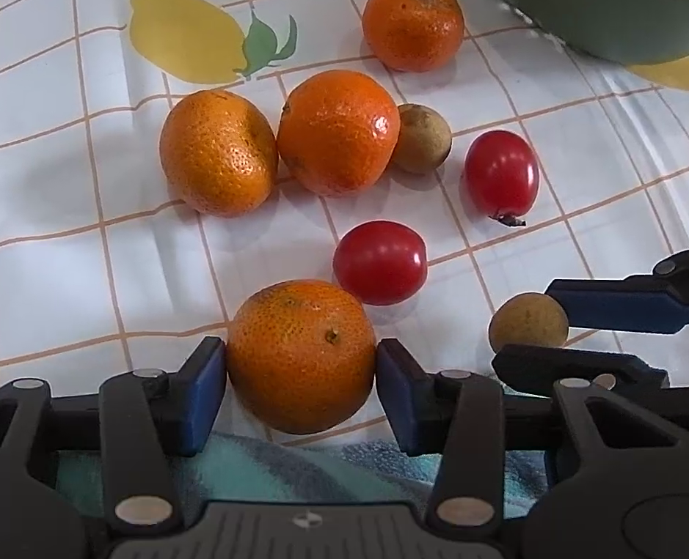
Estimate the camera's range to the spot at pixel (571, 97). Report lengths in cm. A rough figure will do. Leave out the unit.
Answer:
24
Estimate depth: the spot at pixel (665, 134). Report lengths in cm. A rough figure will do. Leave out the unit.
Answer:
24
depth from camera for the spot at pixel (20, 341)
Report lengths in cm. A rough figure will do. Leave out the unit.
Answer:
17
The spot at pixel (568, 222) is how far from the camera (cm)? A rough figure will do. Leave out the unit.
Answer:
22
